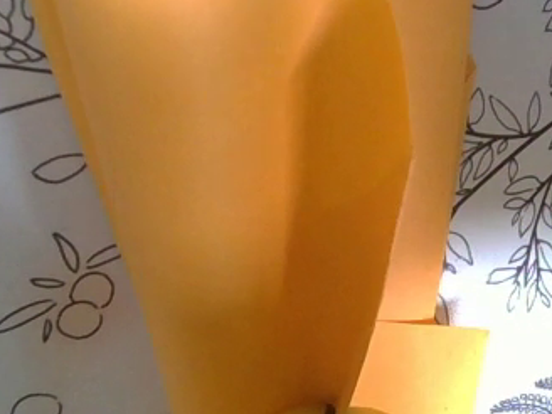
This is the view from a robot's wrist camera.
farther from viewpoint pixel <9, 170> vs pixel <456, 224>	pixel <456, 224>
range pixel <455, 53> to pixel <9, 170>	0.06 m
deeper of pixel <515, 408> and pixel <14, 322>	pixel <515, 408>
